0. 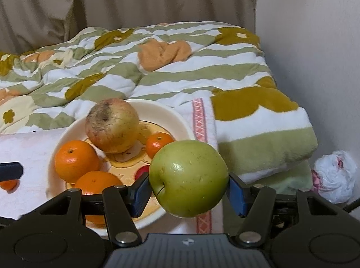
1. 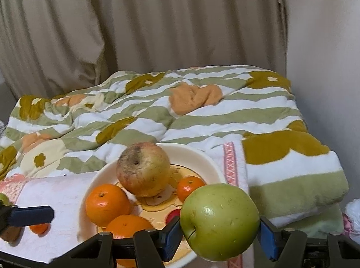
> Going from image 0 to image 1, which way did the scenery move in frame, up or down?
Down.
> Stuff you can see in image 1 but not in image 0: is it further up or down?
Up.
